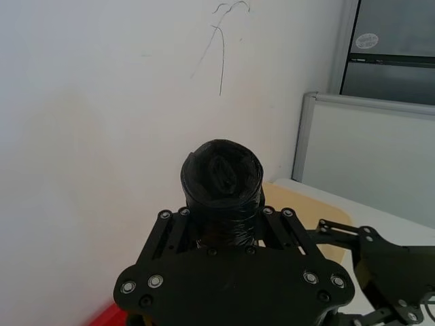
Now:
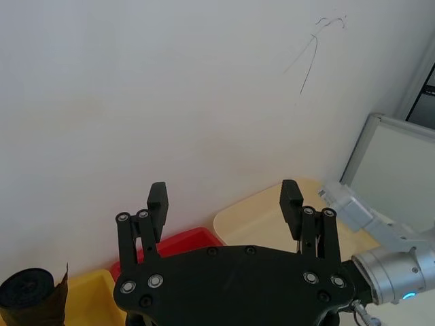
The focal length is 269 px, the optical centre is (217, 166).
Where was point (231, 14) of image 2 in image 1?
[89, 20]
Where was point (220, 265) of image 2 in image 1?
on the gripper
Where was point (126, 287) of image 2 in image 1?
on the gripper
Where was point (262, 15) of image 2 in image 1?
[136, 13]
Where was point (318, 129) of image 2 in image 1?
[253, 127]
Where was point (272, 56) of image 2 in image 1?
[168, 61]
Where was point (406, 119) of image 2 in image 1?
[340, 92]
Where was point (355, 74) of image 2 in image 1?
[277, 59]
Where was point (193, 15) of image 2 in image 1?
[23, 31]
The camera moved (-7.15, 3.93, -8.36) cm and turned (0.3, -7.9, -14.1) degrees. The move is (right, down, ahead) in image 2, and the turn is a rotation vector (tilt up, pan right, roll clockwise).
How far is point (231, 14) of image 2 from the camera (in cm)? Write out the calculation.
In image 1: (89, 20)
Lens distortion: small
With the camera's turn undone = (89, 20) rotated by (-0.3, 7.9, 14.1) degrees = (168, 7)
Parallax in x = 168 - 231 = -63 px
Pixels from centre = 168 - 217 = -49 px
Depth = (focal length × move right - pixels from centre × move ahead) / parallax = (269 × (-7.15) - (-49) × (-8.36)) / (-63) = (-1923.35 - 409.64) / (-63) = -2332.99 / (-63) = 37.0 cm
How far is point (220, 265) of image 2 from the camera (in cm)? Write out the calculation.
In image 1: it moves with the camera, so can't triangulate
Depth ≈ 10.7 cm
